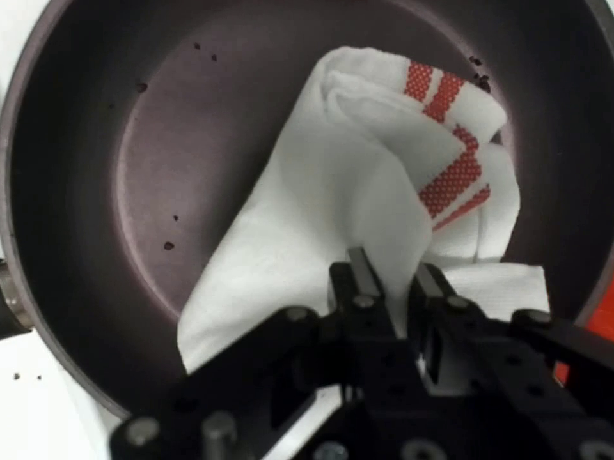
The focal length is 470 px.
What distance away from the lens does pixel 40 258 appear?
0.24 metres

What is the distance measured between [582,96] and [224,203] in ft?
0.64

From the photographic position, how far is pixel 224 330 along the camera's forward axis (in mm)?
169

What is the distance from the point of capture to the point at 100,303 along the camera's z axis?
0.876 feet

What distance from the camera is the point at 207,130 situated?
26.3cm

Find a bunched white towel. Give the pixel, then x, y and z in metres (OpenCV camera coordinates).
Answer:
(300,211), at (-0.002, -0.006, 0.167)

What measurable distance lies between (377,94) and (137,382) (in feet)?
0.69

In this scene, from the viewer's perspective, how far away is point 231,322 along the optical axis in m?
0.17

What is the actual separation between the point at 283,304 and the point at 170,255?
0.14 meters

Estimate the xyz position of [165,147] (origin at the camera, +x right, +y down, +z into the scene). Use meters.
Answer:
(-0.080, -0.047, 0.264)

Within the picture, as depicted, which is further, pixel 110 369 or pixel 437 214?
pixel 110 369

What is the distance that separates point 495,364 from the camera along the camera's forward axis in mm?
99

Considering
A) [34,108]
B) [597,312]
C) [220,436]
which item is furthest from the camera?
[597,312]

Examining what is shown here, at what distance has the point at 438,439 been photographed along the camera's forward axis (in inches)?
2.94

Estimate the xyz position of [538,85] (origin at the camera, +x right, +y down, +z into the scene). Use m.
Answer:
(0.119, -0.075, 0.245)

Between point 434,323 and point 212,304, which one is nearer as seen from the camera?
point 434,323

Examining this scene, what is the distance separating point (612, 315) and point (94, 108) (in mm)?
362

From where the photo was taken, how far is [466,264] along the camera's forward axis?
0.552 ft
